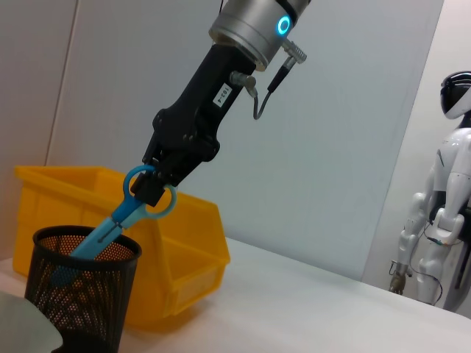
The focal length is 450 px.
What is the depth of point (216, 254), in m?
0.544
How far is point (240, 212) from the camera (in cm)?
89.8
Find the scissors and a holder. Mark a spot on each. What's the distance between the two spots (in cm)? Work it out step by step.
Scissors: pixel (118, 220), depth ≈ 37.5 cm
Holder: pixel (81, 294), depth ≈ 32.6 cm
Gap in the image plane ≈ 5.0 cm
Depth gap = 37.5 − 32.6 = 4.9 cm
Total distance = √(gap in the image plane² + depth gap²) = √(5.0² + 4.9²) = 7.0 cm
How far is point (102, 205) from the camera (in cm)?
44.7
